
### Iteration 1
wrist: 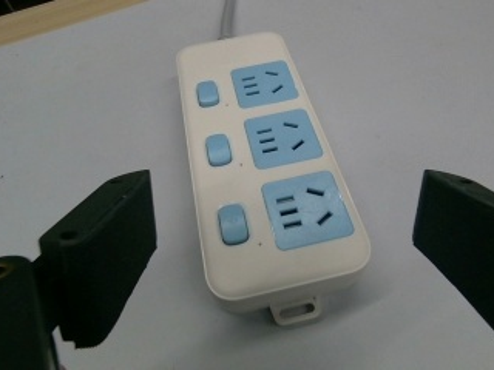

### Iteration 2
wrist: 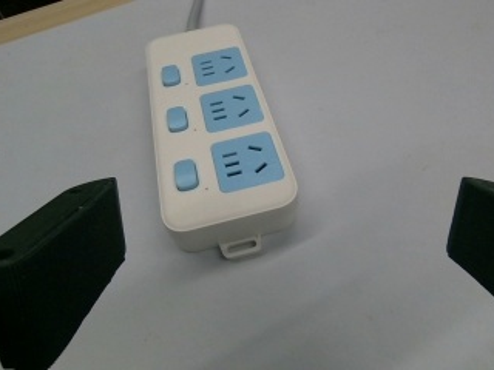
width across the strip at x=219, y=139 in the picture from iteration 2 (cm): 6.9
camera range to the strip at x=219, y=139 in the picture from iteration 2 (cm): 18.8
